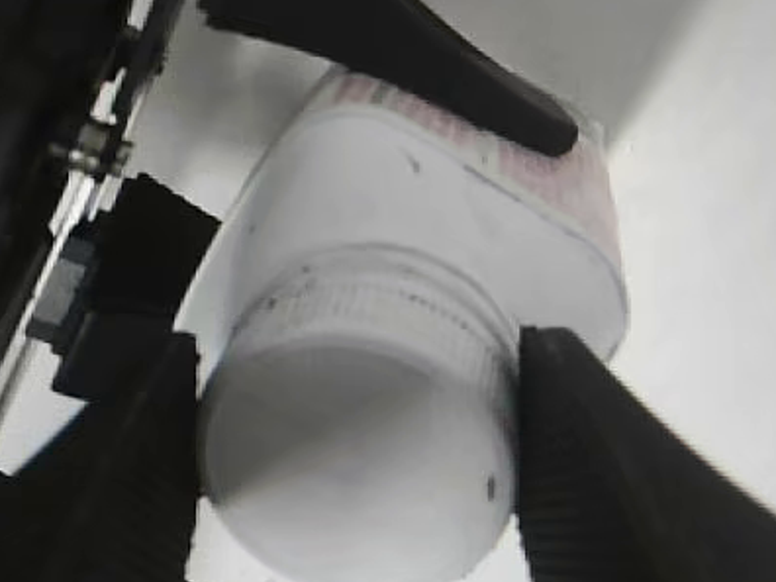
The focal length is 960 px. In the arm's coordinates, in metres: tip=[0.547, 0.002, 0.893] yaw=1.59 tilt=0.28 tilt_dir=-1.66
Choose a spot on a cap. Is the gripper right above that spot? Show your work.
Cap: at (355, 453)
Where the gripper would land: (361, 400)
Error right in the picture: about 0.003 m
Error up in the picture: about 0.003 m
Picture right, in the arm's axes = (cos(yaw), sin(yaw)) = (cos(1.59), sin(1.59)) = (-0.019, 1.000)
Picture up, in the arm's axes = (-sin(yaw), cos(yaw)) = (-1.000, -0.019)
Move = error right * picture right + error up * picture up = 0.003 * (-0.019, 1.000) + 0.003 * (-1.000, -0.019) = (-0.003, 0.003) m
Target = tip + move = (0.547, 0.002) + (-0.003, 0.003) = (0.544, 0.005) m
Length of the move = sqrt((-0.003)^2 + 0.003^2) = 0.004 m
Lined up (within 0.02 m)? 0.004 < 0.02, so yes
